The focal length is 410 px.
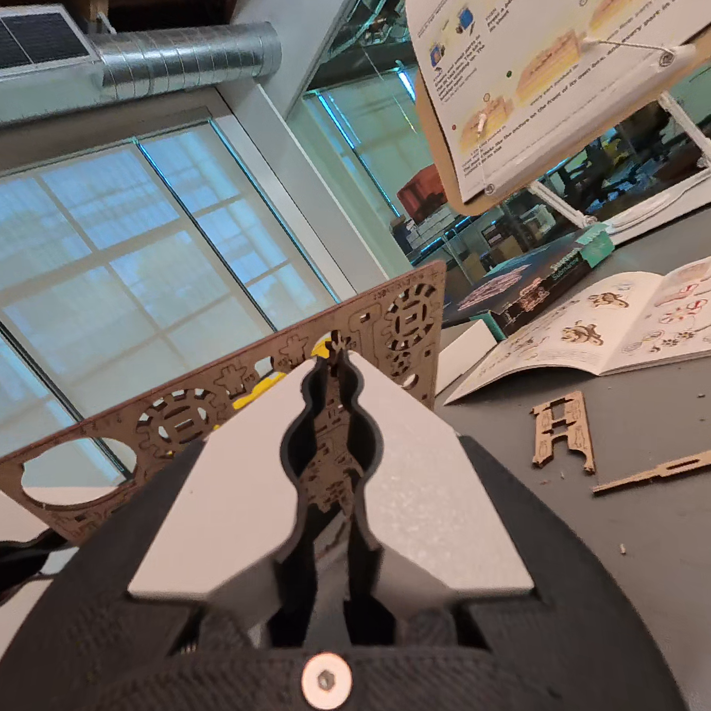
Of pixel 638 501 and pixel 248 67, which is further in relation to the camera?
pixel 248 67

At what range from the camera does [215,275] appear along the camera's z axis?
3.338 m

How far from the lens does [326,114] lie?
4.571 meters

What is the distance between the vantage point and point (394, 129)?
5.139m

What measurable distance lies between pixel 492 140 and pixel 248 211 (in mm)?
3470

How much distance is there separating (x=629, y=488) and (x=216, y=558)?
182 mm

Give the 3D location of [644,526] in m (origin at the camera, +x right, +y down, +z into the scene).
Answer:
(0.110, 0.066, 0.159)

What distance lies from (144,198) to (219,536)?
371.2cm

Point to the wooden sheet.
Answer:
[225,412]

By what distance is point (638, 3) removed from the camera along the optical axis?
1.415 ft

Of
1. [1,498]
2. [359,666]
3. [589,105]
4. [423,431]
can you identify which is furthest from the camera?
[589,105]

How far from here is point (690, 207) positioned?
470mm

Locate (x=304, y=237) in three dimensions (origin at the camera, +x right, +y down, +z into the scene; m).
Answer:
(-0.477, -1.035, 3.846)

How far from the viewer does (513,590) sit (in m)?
0.062

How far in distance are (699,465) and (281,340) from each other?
0.168m

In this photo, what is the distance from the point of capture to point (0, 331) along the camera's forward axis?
2.418m

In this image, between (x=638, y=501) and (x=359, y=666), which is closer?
(x=359, y=666)

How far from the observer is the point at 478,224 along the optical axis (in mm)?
4780
